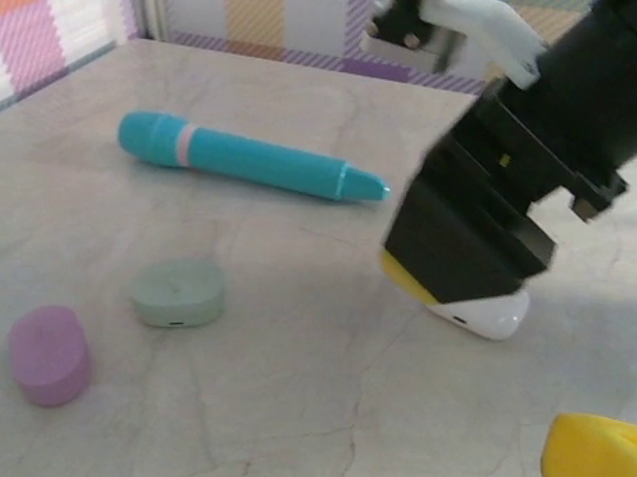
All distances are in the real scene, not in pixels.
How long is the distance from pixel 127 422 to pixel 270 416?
77 millimetres

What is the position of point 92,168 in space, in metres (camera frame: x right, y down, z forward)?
(-0.203, -0.063, 0.472)

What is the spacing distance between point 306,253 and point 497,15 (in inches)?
8.30

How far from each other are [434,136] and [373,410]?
0.314 meters

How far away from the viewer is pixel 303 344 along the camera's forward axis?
12.99 inches

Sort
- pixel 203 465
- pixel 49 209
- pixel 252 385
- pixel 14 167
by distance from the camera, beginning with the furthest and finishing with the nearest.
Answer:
pixel 14 167
pixel 49 209
pixel 252 385
pixel 203 465

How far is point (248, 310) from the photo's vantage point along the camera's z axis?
13.74 inches

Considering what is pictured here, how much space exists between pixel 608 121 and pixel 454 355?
0.166 m

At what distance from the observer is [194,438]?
0.909ft

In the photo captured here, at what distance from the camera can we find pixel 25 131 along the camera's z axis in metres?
0.522

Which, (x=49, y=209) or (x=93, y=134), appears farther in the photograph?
(x=93, y=134)

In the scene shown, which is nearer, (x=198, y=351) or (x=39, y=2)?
(x=198, y=351)

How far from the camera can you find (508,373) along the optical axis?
12.68 inches

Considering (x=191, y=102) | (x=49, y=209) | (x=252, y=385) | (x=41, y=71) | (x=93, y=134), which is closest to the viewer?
(x=252, y=385)

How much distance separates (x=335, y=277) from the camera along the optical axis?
37.7 cm

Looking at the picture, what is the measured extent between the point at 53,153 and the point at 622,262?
1.566 feet

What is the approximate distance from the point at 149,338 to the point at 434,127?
354 mm

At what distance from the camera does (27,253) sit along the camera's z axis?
38.1 centimetres

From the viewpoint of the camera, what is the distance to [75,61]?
0.678m

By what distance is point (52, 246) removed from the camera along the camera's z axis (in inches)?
15.27

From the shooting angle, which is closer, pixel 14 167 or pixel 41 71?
pixel 14 167

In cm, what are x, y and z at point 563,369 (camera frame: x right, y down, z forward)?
(14.0, 7.5, 32.6)

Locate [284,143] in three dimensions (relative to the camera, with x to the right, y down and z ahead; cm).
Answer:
(-3.3, -8.9, 51.6)
